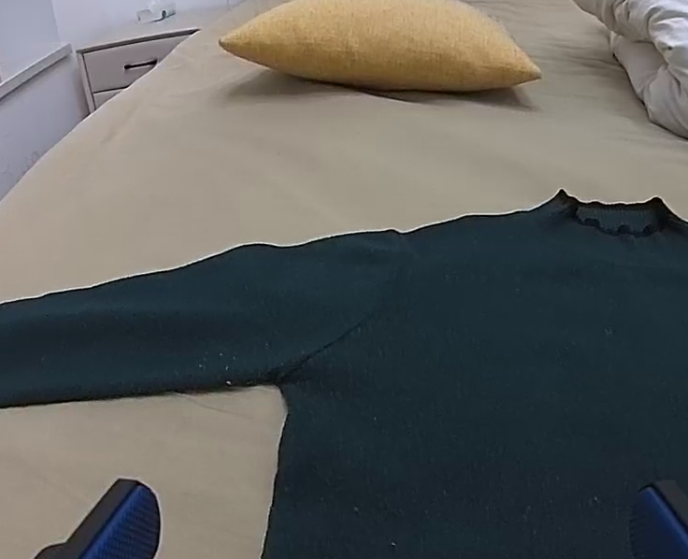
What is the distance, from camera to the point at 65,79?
173.8cm

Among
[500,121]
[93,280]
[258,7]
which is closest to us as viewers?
[93,280]

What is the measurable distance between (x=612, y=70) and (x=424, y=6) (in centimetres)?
37.1

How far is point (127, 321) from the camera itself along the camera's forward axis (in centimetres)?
39.2

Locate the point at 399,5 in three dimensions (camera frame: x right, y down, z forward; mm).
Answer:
(71, -385, 733)

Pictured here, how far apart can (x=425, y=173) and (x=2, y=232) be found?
0.453 m

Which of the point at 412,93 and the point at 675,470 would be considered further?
the point at 412,93

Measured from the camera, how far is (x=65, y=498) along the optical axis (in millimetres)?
282

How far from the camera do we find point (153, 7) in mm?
1979

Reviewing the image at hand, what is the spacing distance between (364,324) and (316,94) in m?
0.485

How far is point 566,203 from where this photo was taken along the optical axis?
479mm

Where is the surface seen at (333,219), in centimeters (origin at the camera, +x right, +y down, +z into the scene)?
(-1.0, -5.2, 49.5)

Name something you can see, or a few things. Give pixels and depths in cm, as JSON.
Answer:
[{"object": "bed", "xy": [168, 190], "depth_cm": 56.5}, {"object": "yellow cushion", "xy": [381, 37], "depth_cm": 70.9}, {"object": "dark green long-sleeved sweater", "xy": [576, 379], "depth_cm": 32.2}]

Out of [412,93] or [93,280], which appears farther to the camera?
[412,93]

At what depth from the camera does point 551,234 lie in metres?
0.455

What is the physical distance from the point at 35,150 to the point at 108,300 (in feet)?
4.914

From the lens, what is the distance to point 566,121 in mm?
659

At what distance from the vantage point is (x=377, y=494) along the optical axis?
276 mm
